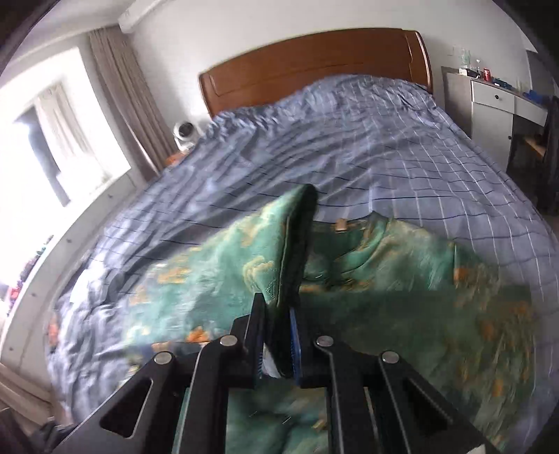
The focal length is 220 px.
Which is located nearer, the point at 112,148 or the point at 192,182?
the point at 192,182

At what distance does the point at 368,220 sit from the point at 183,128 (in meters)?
2.068

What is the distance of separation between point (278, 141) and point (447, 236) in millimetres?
785

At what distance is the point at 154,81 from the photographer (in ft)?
4.992

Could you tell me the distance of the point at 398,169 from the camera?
0.459 meters

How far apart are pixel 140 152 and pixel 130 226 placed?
1.728m

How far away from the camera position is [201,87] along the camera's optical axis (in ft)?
4.703

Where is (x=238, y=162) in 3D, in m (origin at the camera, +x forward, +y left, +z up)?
(0.775, 0.145, 0.302)

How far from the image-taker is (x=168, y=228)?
0.551 metres

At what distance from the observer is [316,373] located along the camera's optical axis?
67mm

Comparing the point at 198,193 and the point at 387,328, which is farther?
the point at 198,193

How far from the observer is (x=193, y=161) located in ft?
3.303

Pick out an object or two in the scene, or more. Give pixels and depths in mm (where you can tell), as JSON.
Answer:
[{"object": "sleeve cuff", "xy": [293, 251]}, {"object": "curtained window", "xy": [52, 140]}, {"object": "jacket", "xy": [419, 297], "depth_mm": 204}, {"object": "white dresser", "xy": [496, 105]}]

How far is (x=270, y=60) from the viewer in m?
1.159

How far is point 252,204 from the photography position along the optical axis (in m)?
0.502

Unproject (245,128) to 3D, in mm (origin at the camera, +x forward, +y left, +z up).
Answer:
(1196, 195, 705)

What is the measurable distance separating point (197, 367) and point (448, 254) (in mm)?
318

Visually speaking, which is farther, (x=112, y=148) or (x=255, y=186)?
(x=112, y=148)
